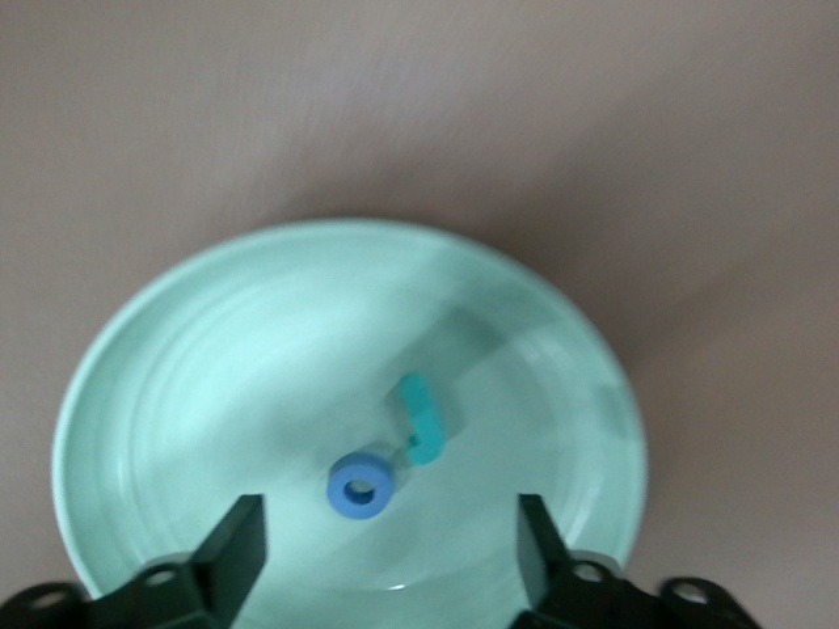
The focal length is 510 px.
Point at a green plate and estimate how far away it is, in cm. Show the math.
Location: (252, 367)
Endpoints: (59, 424), (640, 424)
Size in pixels = 640 - 59 = 581 px
Physical size: about 18.5 cm
Distance = focal length * physical size / size in pixels = 510 * 18.5 / 581 = 16.2 cm
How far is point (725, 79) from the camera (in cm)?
16.7
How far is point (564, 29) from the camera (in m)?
0.159
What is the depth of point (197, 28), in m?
0.153
